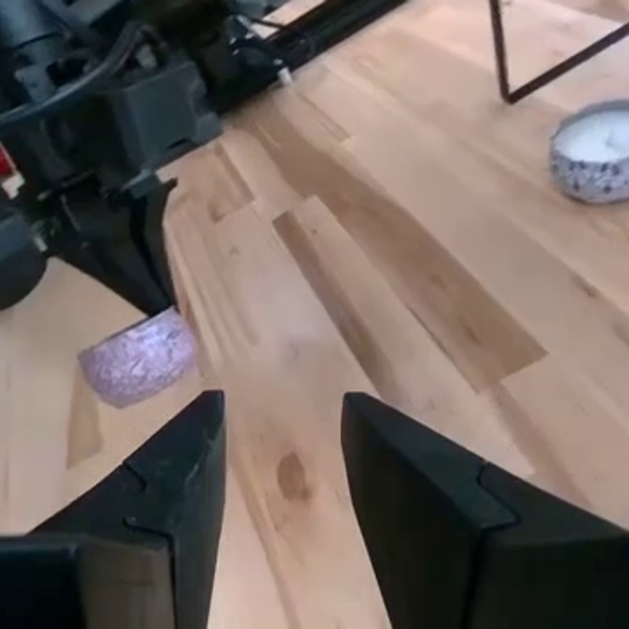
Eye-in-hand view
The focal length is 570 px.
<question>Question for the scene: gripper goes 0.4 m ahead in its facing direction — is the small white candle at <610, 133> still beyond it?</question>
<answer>no</answer>
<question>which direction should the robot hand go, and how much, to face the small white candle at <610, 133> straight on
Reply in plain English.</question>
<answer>Move 0.21 m to the right and 0.04 m up.</answer>
